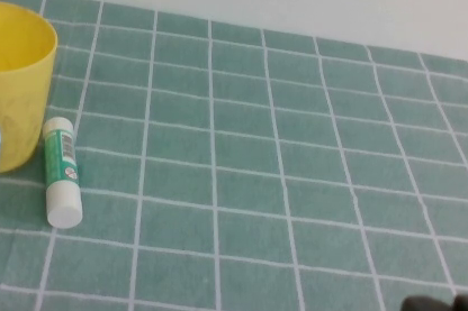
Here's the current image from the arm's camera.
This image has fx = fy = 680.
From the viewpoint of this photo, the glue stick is 39.8cm away.
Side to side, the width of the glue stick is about 1.9cm.
